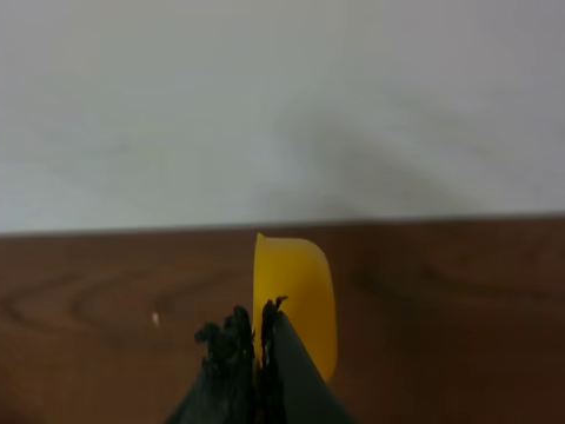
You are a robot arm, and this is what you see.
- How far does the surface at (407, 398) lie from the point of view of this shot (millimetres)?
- Approx. 366 mm
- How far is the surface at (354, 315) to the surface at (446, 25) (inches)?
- Approx. 11.2 in
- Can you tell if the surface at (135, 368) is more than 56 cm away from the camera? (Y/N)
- N
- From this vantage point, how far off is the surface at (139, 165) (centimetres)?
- Approx. 40.8 cm
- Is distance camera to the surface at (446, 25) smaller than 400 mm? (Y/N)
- Y
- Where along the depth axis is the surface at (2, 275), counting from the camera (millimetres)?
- Approx. 460 mm
